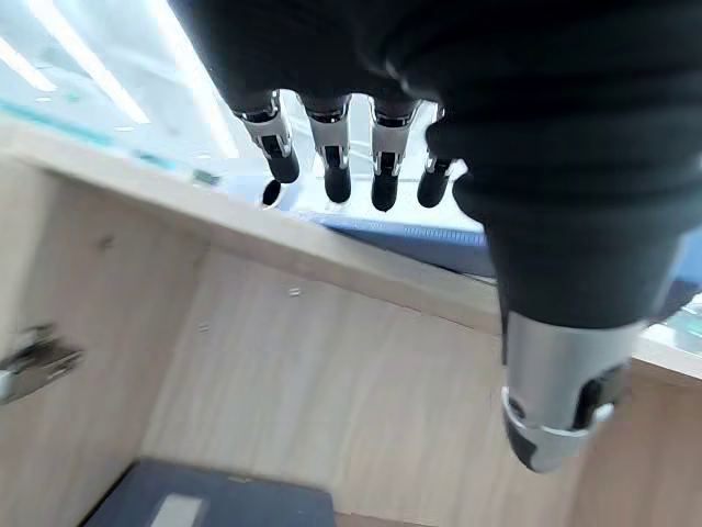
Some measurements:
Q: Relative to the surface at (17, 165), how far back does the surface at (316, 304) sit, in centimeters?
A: 34.1
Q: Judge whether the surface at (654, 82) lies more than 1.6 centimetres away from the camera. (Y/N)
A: Y
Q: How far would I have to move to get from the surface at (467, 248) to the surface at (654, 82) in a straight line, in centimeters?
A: 14.8
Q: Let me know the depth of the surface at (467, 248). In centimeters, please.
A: 18.6
